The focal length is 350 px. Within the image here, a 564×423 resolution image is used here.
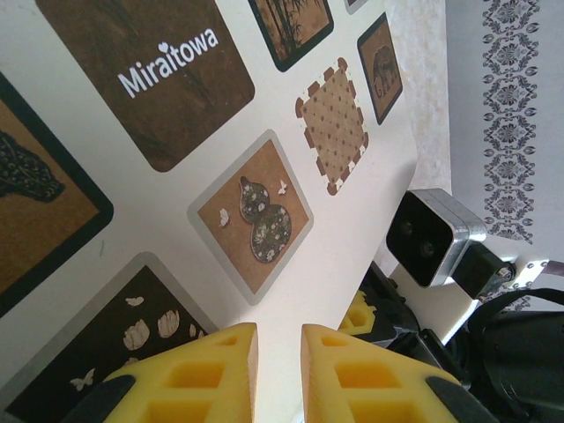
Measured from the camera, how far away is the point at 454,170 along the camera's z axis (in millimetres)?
617

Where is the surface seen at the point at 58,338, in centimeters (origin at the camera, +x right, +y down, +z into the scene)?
(-4.0, 2.3, 6.3)

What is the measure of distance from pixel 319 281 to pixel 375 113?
0.08 meters

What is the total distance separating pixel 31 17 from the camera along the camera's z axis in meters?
0.06

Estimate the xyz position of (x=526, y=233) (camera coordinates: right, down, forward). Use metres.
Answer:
(0.422, 0.031, 0.577)

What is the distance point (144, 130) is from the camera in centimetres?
7.4

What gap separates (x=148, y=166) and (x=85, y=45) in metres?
0.03

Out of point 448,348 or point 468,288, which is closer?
point 468,288

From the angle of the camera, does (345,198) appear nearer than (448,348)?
Yes

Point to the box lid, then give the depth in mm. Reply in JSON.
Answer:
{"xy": [352, 229], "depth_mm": 148}

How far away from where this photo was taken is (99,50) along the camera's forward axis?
0.07 metres

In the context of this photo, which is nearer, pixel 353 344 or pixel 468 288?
pixel 353 344

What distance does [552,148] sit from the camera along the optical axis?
0.53 meters

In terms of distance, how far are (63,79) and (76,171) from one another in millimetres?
16

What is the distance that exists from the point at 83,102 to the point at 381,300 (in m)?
0.18

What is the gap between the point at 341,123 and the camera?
133 millimetres

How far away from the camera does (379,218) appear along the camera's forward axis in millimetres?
167

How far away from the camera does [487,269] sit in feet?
0.54
